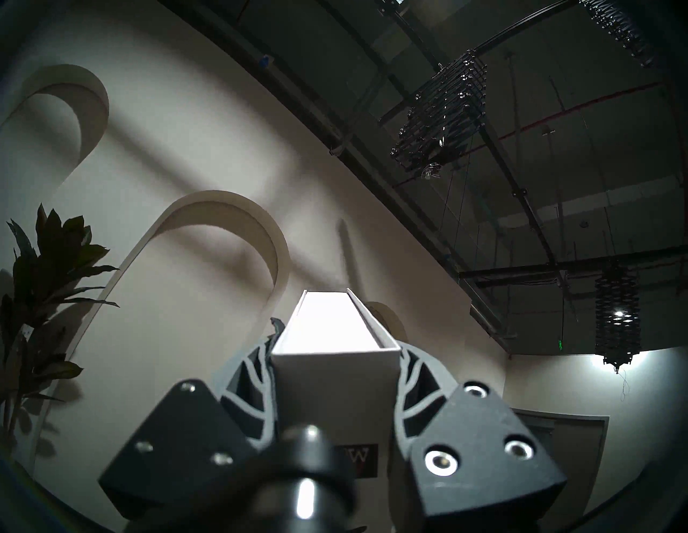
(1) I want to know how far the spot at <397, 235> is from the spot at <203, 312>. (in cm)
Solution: roughly 168 cm
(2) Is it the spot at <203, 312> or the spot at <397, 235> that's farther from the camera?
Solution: the spot at <397, 235>
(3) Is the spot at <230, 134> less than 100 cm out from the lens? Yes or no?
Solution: no
